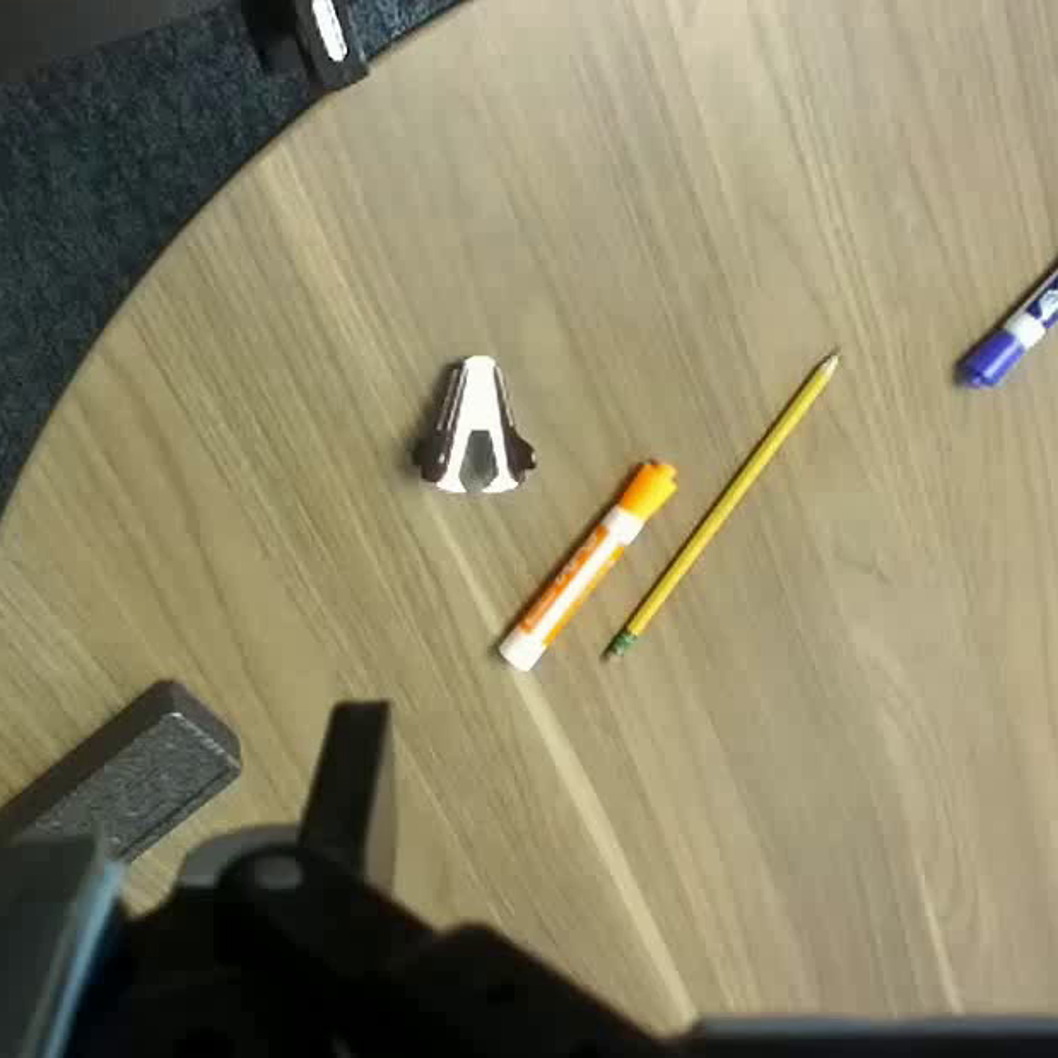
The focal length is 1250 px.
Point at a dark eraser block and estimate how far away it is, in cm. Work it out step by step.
Position in the image: (122, 776)
Opposite edges: (63, 757), (141, 854)
Apparent span = sqrt((141 - 63)**2 + (854 - 757)**2) = 124 px
True span ~ 5.8 cm
Depth = focal length * true span / apparent span = 1250 * 5.8 / 124 = 58.5 cm
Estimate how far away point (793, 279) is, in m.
0.559
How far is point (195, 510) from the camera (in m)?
0.534
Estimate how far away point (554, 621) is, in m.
0.605
